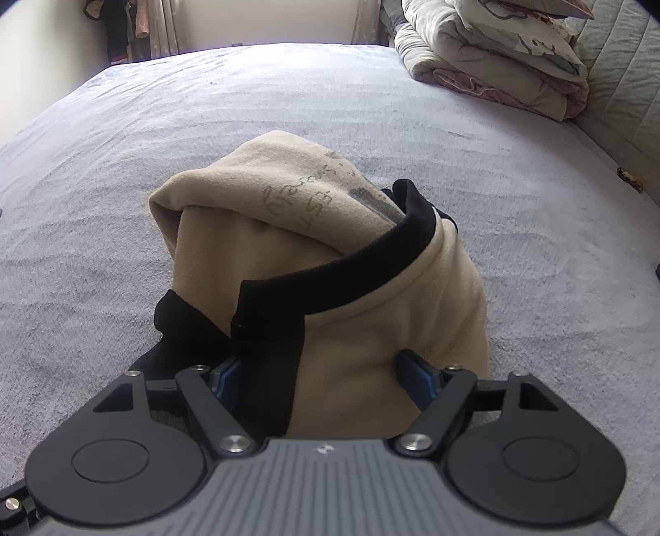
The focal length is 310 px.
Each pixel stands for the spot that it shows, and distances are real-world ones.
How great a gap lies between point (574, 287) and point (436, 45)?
673 mm

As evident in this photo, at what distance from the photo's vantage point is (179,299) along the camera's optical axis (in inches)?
5.68

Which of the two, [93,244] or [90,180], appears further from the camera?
[90,180]

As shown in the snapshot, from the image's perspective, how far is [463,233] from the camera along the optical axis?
25.7 cm

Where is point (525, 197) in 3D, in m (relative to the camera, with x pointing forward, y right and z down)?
(0.308, 0.245, -0.101)

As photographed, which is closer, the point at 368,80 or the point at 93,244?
the point at 93,244

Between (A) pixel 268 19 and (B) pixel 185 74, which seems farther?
(A) pixel 268 19

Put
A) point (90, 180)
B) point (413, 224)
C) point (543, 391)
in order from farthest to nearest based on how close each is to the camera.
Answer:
point (90, 180) > point (413, 224) > point (543, 391)

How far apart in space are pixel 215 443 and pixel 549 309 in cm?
25.7

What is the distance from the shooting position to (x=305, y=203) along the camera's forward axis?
0.461 feet

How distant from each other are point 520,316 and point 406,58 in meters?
0.846

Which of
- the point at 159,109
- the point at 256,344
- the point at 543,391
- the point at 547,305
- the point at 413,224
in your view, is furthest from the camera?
the point at 159,109

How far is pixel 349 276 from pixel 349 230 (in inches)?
1.04

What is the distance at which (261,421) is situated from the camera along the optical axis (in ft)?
0.346

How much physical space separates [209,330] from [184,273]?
3.2 centimetres

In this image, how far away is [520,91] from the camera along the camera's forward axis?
0.565 metres

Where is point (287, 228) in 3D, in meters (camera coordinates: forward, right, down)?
(0.145, -0.018, -0.025)

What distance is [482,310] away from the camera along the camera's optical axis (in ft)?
0.525

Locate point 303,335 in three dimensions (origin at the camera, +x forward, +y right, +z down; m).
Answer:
(0.117, -0.009, 0.021)

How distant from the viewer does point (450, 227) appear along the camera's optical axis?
0.165m

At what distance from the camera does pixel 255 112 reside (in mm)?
434

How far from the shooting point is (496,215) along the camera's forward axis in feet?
0.916

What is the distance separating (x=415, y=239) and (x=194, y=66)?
3.526ft
